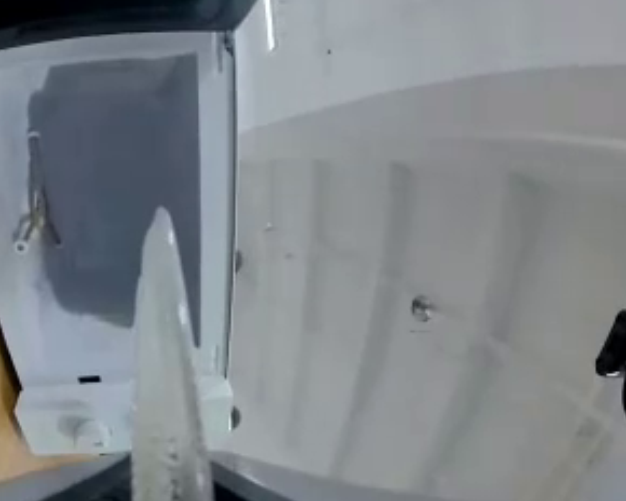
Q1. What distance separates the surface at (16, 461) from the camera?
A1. about 20.6 centimeters

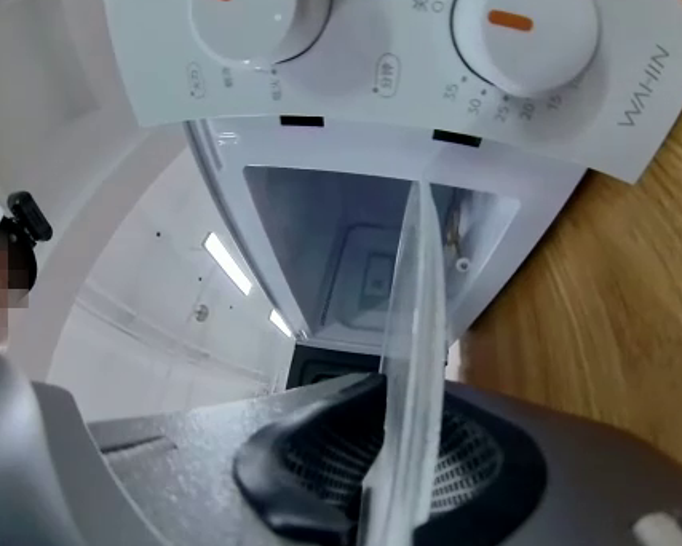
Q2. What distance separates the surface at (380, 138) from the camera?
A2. about 10.9 centimeters

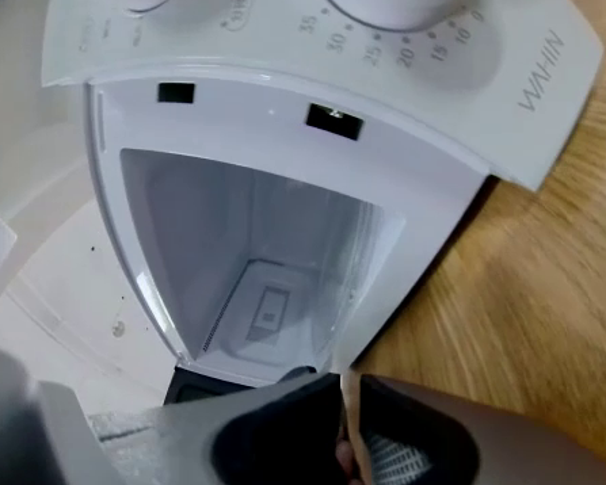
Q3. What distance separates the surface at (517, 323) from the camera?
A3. about 5.5 centimeters

